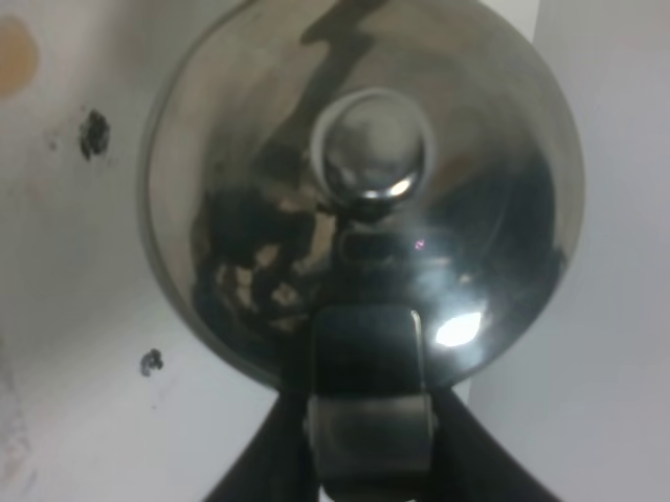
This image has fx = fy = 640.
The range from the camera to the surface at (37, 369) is 7.0 inches.
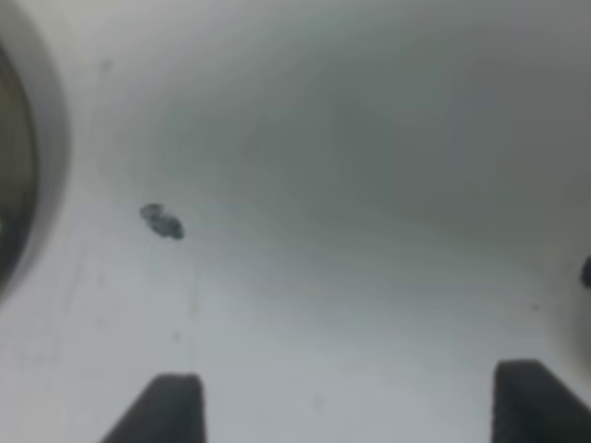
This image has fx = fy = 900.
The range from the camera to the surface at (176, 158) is 7.5 inches.
